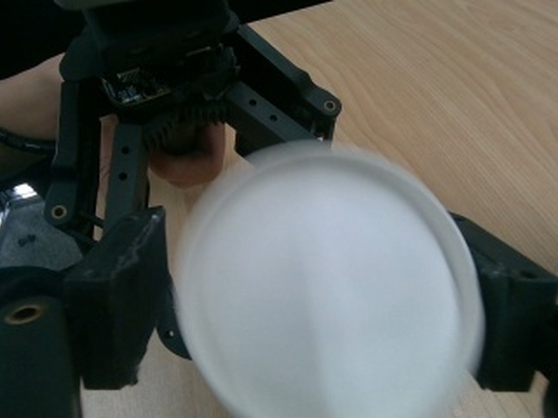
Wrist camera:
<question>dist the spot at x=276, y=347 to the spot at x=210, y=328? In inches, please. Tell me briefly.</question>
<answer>About 0.5 inches.</answer>
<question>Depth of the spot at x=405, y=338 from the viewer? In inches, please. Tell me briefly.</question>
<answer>About 2.7 inches from the camera.</answer>
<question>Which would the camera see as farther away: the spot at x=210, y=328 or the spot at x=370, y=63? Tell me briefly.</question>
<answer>the spot at x=370, y=63</answer>
